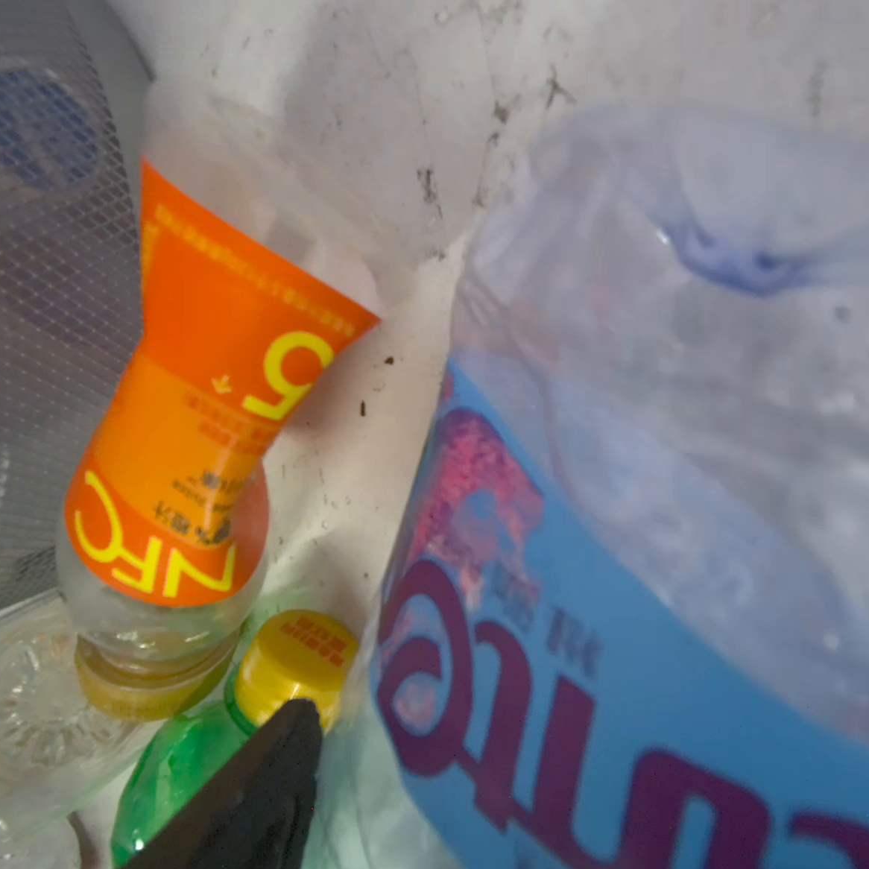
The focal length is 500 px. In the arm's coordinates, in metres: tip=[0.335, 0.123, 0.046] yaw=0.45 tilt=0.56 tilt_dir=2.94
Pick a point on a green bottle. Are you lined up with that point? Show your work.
Green bottle: pixel (297, 662)
Going straight down, the gripper lands at: (558, 636)
Gap right in the picture ≈ -0.062 m
Gap up in the picture ≈ -0.011 m
Picture right, in the arm's axes = (cos(yaw), sin(yaw)) = (cos(0.45), sin(0.45)) = (0.900, 0.435)
Picture up, in the arm's axes = (-sin(yaw), cos(yaw)) = (-0.435, 0.900)
Move = gap right × picture right + gap up × picture up = -0.062 × (0.900, 0.435) + (-0.011) × (-0.435, 0.900) = (-0.051, -0.037) m
Goal = tip + move = (0.335, 0.123) + (-0.051, -0.037) = (0.284, 0.086) m
Length of the move = √((-0.051)² + (-0.037)²) = 0.063 m
Lined up (within 0.02 m)? 0.063 ≥ 0.02, so no
